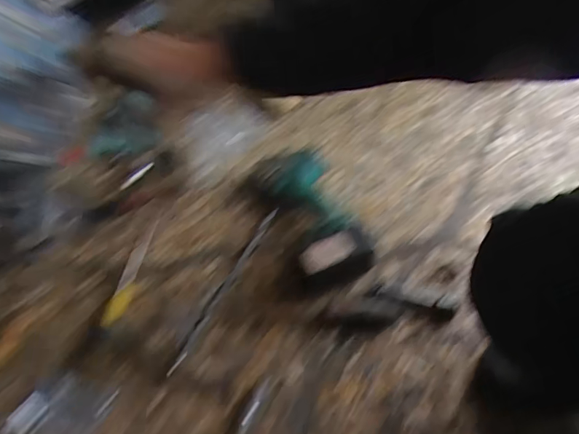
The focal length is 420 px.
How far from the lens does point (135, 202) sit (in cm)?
77.7

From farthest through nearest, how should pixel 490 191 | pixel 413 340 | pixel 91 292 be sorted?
pixel 490 191 → pixel 91 292 → pixel 413 340

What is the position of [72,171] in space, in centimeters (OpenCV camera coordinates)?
(-39.4, -8.3, 78.8)

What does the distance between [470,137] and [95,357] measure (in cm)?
75.0

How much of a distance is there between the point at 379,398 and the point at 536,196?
1.493ft

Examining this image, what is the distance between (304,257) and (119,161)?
1.383 ft

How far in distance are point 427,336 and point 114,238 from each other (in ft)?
1.735

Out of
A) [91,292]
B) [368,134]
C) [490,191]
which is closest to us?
[91,292]

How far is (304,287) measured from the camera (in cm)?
65.2

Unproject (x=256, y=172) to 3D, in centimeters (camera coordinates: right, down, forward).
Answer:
(-5.6, -7.7, 74.0)

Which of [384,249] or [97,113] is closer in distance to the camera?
[384,249]

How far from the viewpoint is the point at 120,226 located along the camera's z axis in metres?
0.740

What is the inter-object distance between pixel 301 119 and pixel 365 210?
0.238 meters

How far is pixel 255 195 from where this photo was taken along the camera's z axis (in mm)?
741

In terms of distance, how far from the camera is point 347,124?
845 millimetres

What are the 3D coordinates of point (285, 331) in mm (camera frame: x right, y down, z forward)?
(-5, 167, 613)

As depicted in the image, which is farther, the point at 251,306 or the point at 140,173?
the point at 140,173

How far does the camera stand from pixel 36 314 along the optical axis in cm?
65.8

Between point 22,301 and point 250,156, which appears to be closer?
point 22,301

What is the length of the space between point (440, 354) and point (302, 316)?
20.1 centimetres

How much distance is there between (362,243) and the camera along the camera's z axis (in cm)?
61.2

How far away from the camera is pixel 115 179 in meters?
0.799

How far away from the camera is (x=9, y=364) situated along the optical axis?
62.3 centimetres
